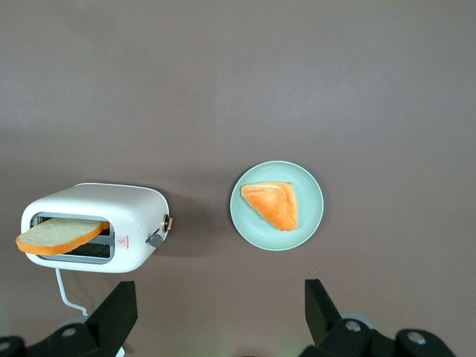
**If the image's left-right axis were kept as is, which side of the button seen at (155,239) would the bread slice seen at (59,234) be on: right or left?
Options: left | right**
left

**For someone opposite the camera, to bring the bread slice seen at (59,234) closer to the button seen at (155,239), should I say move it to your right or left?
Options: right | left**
left

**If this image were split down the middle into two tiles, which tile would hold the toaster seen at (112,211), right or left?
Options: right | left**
left

